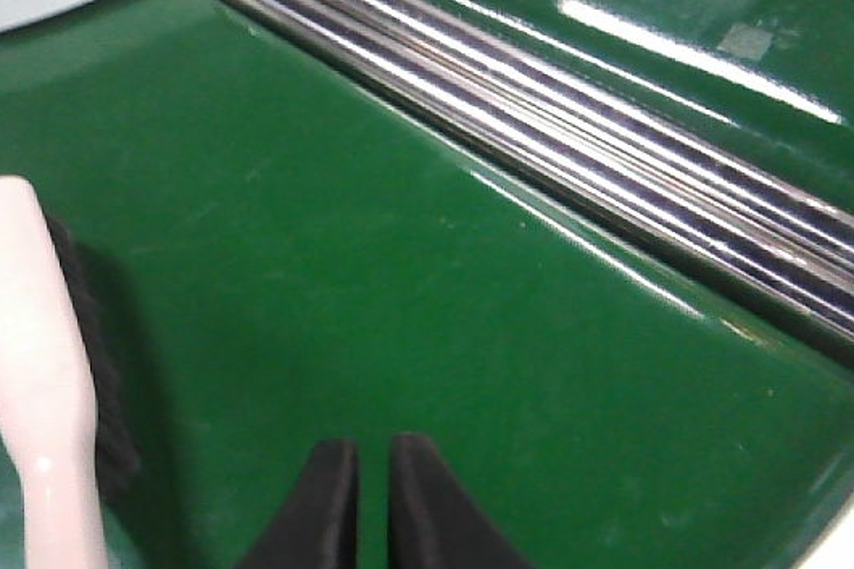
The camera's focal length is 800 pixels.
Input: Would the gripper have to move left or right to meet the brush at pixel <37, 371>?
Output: left
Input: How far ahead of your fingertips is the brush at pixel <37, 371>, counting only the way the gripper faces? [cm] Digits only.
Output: 16.6
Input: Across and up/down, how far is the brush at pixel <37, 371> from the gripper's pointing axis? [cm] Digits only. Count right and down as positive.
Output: -12.1, 6.2
